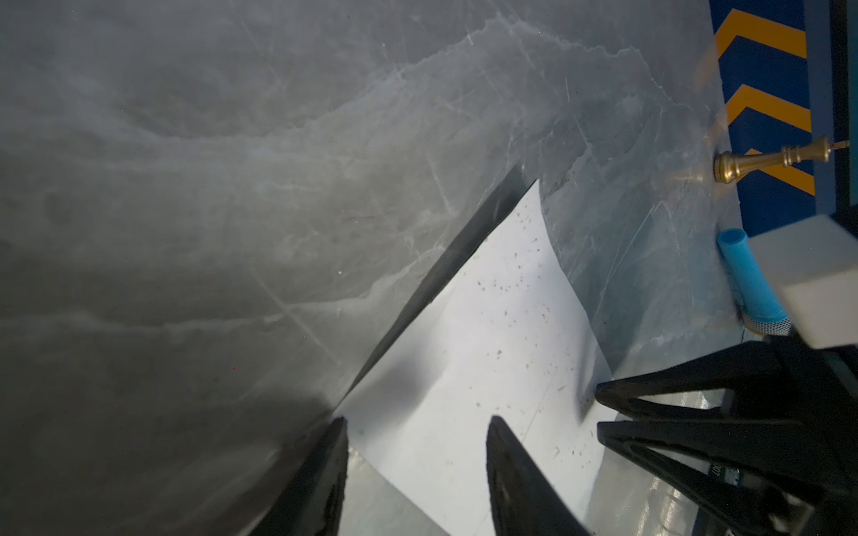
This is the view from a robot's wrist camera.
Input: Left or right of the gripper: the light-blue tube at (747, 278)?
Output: right
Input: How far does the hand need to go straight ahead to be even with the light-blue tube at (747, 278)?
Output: around 8.7 inches
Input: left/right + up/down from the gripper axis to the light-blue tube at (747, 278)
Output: right: 14.1 inches and down: 2.9 inches
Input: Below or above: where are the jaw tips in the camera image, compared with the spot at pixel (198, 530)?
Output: above
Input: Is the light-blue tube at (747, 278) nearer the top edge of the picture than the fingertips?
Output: yes
